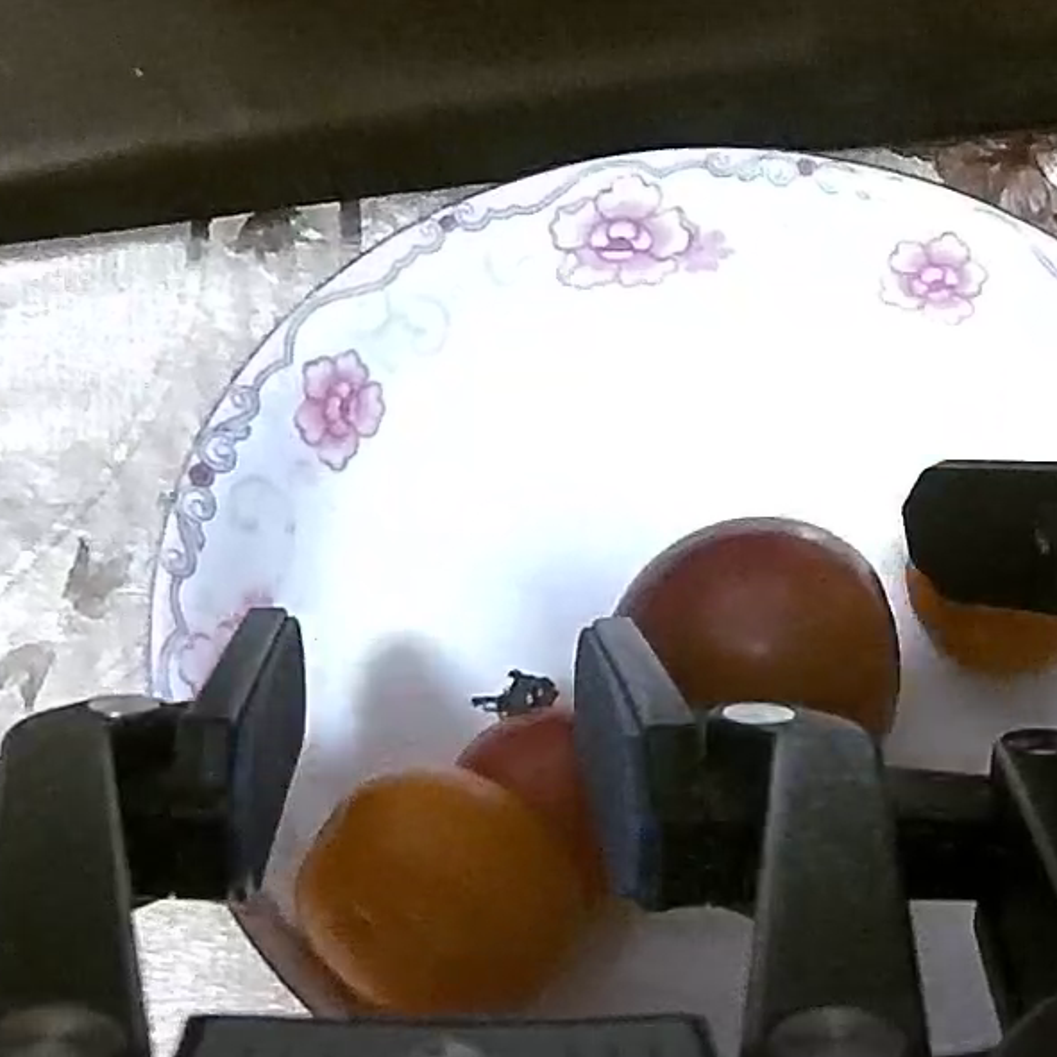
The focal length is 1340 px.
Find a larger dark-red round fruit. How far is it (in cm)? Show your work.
Position in the image: (753, 608)
Opposite edges: (625, 594), (897, 638)
Size in the image = √((897 - 625)² + (638 - 594)²) = 276 px
Actual size ≈ 3.7 cm
Depth = focal length × actual size / size in the image = 1340 × 3.7 / 276 = 18.0 cm
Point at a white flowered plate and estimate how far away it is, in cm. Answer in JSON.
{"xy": [605, 358], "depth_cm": 23.7}
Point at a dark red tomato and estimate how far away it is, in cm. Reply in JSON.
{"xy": [524, 753], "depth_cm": 16.5}
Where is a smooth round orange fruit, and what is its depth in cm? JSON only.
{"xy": [435, 891], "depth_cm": 13.8}
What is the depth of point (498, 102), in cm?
27.5
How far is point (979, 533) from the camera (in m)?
0.153
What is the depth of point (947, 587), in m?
0.158
